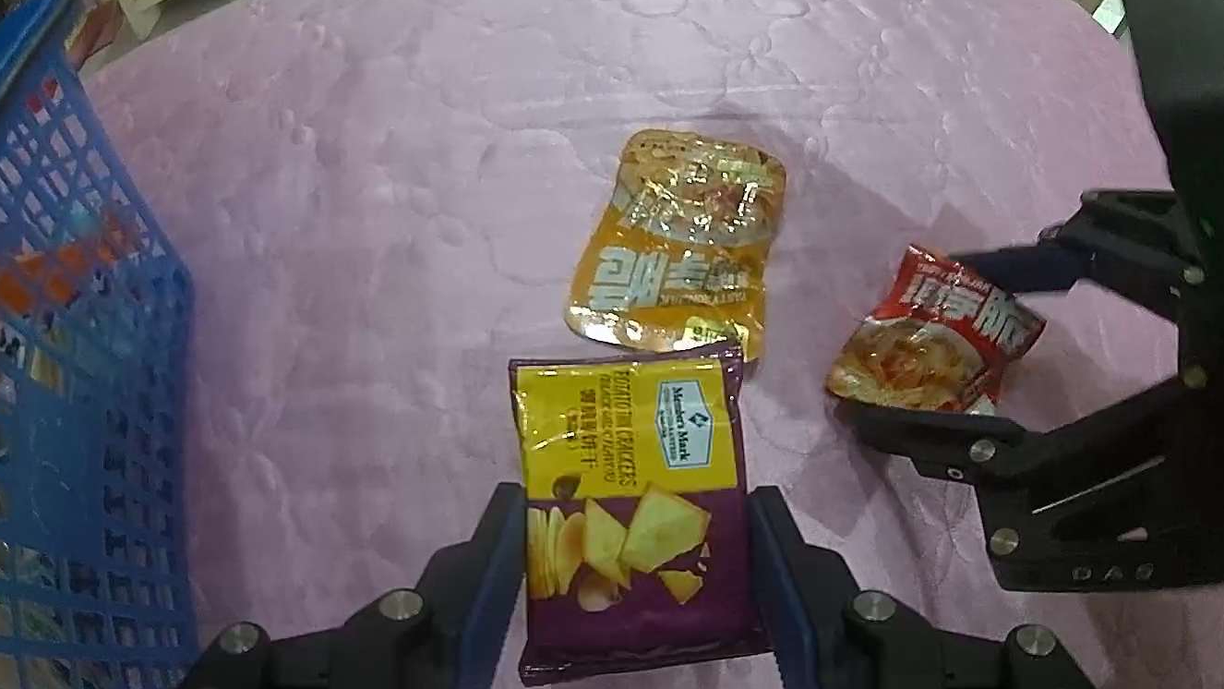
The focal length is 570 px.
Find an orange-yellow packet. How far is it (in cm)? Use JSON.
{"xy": [668, 273], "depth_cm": 17.7}
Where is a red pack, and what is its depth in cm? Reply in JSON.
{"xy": [940, 344], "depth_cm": 16.5}
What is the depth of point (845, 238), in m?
0.19
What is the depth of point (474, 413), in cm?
15.5
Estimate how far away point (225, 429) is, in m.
0.14
